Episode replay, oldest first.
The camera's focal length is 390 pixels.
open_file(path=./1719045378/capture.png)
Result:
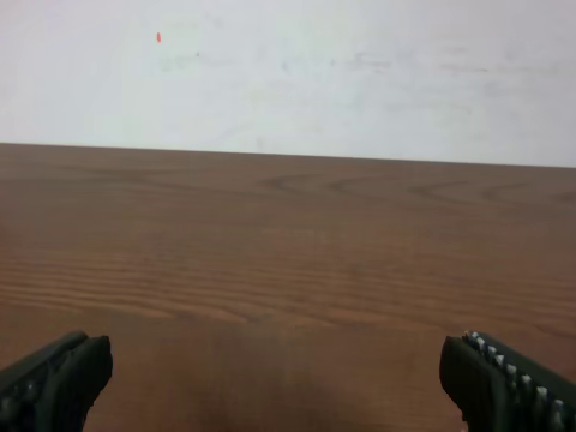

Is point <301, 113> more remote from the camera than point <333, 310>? Yes
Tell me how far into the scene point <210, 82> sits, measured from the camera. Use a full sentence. Looking through the camera, point <210, 82> is about 56.4 centimetres away.
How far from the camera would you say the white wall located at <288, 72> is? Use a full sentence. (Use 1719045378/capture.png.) The camera is separated from the white wall located at <288, 72> by 55.3 centimetres.
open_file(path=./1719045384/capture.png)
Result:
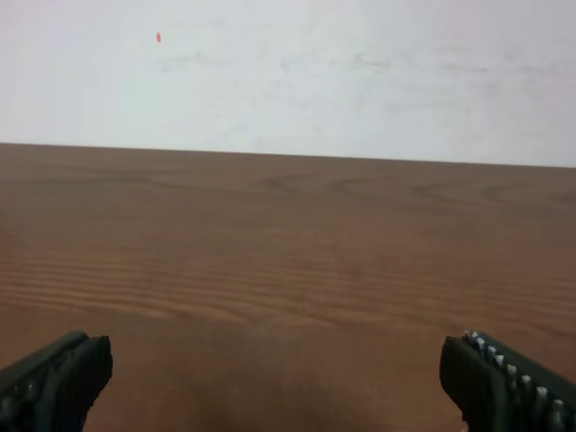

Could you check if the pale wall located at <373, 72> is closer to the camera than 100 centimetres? Yes
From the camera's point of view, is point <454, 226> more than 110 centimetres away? No
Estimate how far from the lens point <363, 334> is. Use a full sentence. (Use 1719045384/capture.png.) The camera sees point <363, 334> at a depth of 31.4 centimetres.
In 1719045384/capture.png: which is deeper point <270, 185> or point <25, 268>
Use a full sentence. Out of point <270, 185> and point <25, 268>, the one further from the camera is point <270, 185>.
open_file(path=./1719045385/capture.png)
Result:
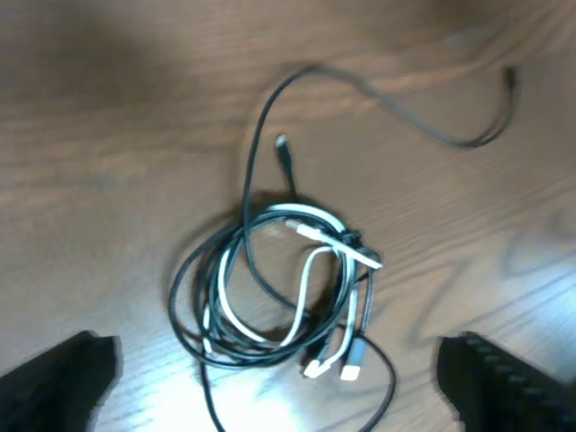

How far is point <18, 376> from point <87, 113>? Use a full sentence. Point <18, 376> and point <87, 113> sit about 26.3 centimetres from each other.
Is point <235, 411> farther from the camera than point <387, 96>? No
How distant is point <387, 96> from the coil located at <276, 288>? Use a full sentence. The coil located at <276, 288> and point <387, 96> sit about 21.8 centimetres from each other.
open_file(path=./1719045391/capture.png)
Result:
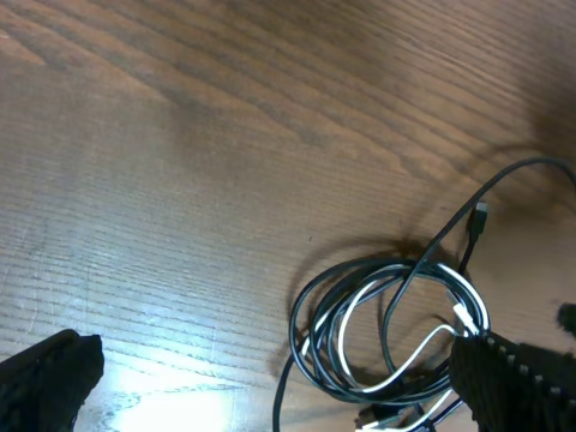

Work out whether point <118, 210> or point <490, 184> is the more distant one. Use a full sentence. For point <118, 210> versus point <490, 184>, the deeper object is point <490, 184>.
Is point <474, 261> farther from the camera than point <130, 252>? Yes
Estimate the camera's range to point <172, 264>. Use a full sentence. As far as I can tell, point <172, 264> is 25.8 centimetres from the camera.
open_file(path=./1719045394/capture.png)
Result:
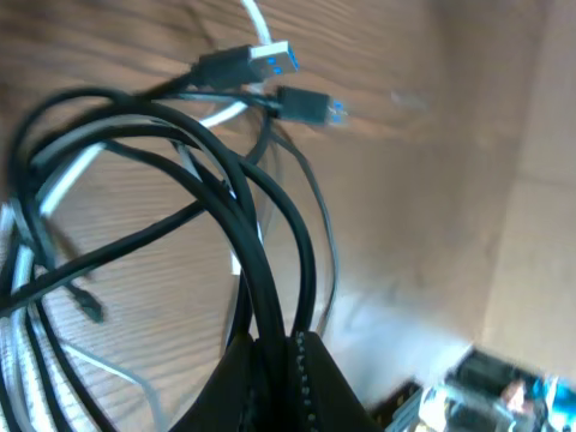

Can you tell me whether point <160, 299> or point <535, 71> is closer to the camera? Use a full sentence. Depth-wise, of point <160, 299> and point <535, 71>, the nearer is point <160, 299>.
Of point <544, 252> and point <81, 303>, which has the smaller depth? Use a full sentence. Comparing point <544, 252> with point <81, 303>, the nearer to the camera is point <81, 303>.
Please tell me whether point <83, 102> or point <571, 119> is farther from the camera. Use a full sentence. In this photo, of point <83, 102> and point <571, 119>, the more distant one is point <571, 119>.
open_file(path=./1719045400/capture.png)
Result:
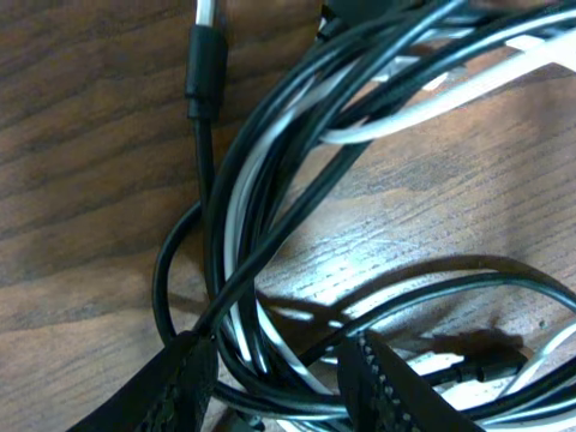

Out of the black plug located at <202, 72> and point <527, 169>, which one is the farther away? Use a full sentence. Between the black plug located at <202, 72> and point <527, 169>, the object deeper in the scene is point <527, 169>.
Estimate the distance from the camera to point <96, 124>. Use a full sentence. The camera is separated from point <96, 124> by 11.1 centimetres.
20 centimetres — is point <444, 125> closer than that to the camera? Yes
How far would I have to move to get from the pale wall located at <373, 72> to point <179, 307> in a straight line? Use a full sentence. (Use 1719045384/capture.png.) The distance separating the pale wall located at <373, 72> and point <179, 307> is roughly 41.6 centimetres.
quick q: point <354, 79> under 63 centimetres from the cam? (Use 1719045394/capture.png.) Yes
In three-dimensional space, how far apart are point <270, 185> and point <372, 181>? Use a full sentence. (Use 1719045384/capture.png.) In the real scene, point <270, 185> and point <372, 181> are separated by 14.2 centimetres, point to point.
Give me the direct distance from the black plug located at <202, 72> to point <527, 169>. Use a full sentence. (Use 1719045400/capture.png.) The black plug located at <202, 72> and point <527, 169> sit about 10.7 centimetres from each other.
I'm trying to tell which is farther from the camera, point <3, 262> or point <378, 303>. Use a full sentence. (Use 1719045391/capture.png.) Measured from the camera, the farther of point <3, 262> and point <378, 303> is point <378, 303>.
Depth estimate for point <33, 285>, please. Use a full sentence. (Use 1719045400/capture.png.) As far as I can tell, point <33, 285> is 11.7 centimetres from the camera.
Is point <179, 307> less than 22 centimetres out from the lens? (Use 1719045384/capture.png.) No
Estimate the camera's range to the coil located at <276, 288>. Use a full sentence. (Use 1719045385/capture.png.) From the lens, the coil located at <276, 288> is about 32.9 centimetres away.
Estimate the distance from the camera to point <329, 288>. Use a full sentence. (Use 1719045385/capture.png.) The distance from the camera to point <329, 288> is 34.7 centimetres.
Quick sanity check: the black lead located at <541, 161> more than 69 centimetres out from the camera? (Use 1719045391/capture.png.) No
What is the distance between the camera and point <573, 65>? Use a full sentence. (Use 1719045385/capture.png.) Looking through the camera, point <573, 65> is about 50.1 centimetres away.
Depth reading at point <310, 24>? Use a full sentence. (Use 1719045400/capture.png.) The depth of point <310, 24> is 11.2 centimetres.
